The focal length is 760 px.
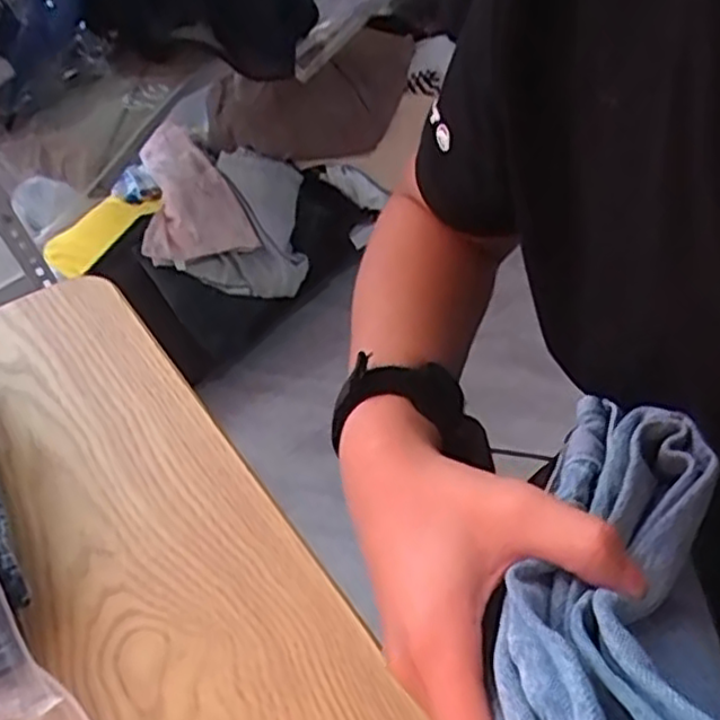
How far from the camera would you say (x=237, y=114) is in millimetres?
1395

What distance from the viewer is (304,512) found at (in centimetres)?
122.4

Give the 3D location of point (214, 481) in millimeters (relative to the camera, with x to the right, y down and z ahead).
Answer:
(-85, 71, 447)

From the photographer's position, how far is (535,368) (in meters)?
1.142

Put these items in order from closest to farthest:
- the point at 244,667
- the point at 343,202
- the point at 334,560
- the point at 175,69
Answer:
the point at 244,667
the point at 175,69
the point at 334,560
the point at 343,202

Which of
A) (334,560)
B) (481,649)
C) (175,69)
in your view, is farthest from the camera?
(334,560)

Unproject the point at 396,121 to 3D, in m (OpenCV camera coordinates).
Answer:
(0.066, -0.429, 1.365)

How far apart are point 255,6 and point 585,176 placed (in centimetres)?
75.5

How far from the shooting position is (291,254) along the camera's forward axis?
1325mm

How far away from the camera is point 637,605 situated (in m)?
0.270

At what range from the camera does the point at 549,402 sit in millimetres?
1154

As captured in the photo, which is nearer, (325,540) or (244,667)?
(244,667)

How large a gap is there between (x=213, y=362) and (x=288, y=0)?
24.37 inches

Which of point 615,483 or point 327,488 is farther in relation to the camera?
point 327,488

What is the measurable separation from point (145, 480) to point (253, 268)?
882mm

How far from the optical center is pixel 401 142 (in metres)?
1.360

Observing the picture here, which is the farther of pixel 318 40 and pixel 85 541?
pixel 318 40

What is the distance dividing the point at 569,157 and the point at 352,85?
1178 millimetres

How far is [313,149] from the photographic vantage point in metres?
1.356

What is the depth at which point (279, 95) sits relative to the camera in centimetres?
135.6

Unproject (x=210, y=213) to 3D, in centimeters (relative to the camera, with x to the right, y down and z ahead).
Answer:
(-25.6, -25.1, 130.2)

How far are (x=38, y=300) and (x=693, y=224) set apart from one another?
0.456 m

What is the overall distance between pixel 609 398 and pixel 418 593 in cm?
12.5
